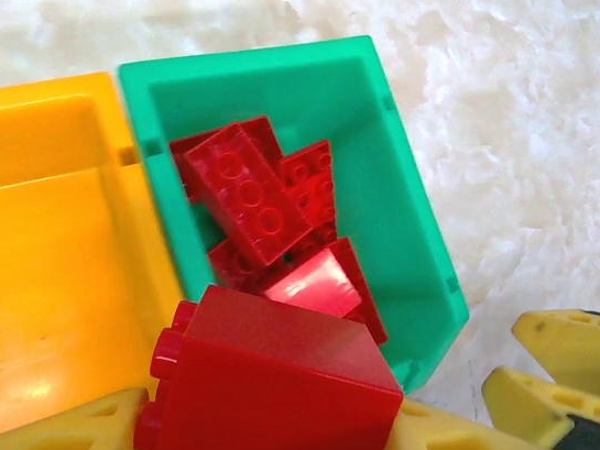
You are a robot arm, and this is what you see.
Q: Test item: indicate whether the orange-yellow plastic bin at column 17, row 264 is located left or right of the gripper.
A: Left
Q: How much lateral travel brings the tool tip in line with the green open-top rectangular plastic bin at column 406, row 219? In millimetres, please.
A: Right: 72 millimetres
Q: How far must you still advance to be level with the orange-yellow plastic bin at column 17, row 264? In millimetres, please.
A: 118 millimetres
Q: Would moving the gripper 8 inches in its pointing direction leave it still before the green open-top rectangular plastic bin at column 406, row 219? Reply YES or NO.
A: NO
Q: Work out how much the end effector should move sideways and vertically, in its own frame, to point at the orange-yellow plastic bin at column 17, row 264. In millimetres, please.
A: Left: 117 millimetres, then down: 25 millimetres
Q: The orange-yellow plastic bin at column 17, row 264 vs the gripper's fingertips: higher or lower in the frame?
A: Higher
